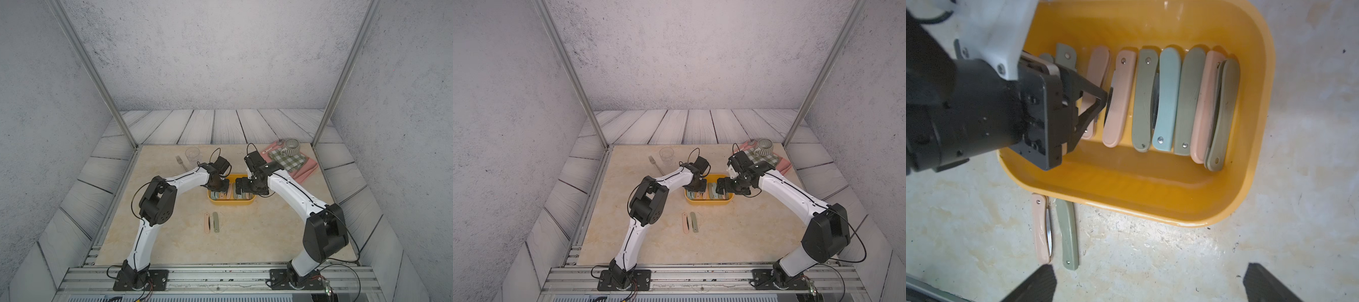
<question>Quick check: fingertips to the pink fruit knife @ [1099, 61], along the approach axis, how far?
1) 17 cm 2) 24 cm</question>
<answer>1</answer>
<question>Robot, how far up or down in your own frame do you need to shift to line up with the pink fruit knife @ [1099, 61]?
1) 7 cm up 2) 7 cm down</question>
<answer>1</answer>
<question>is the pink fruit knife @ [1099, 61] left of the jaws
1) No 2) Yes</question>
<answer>2</answer>
